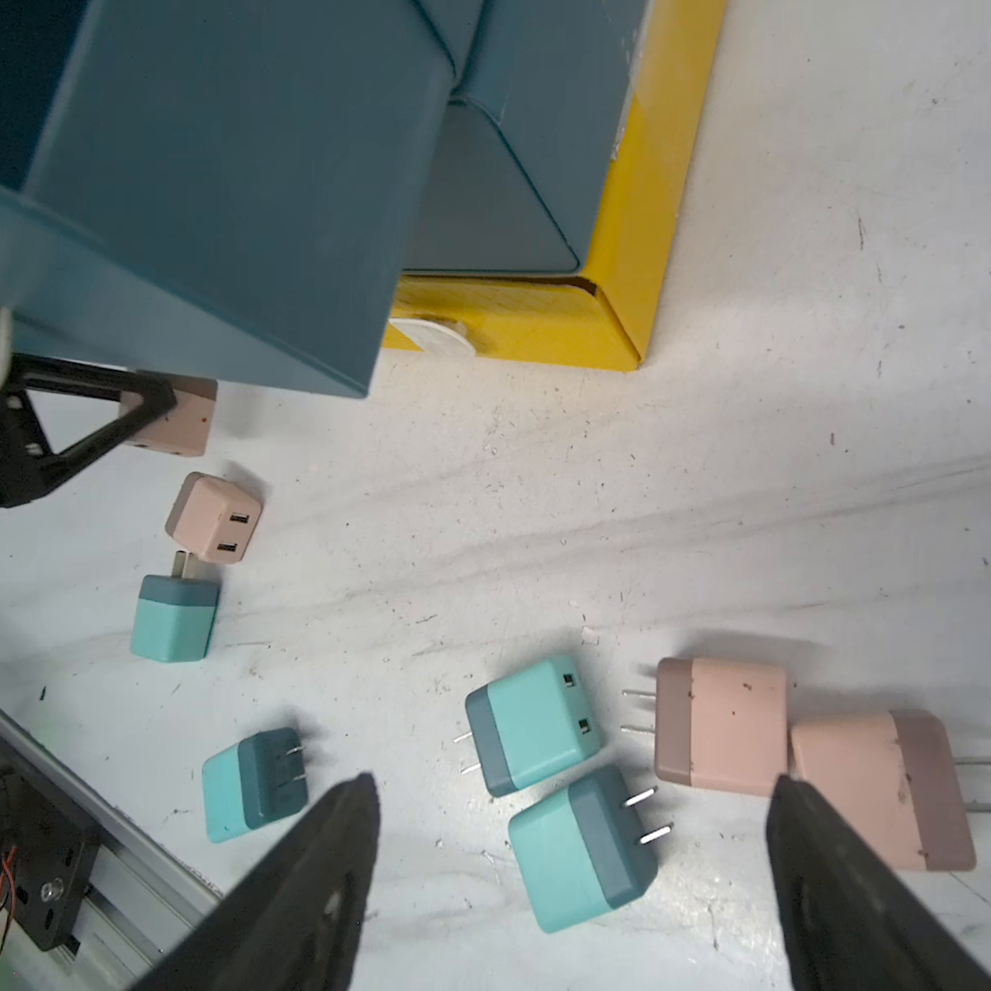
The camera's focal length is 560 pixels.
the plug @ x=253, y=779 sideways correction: left by 161 millimeters
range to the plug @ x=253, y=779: 277 millimeters
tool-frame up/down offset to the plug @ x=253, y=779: down by 154 millimeters
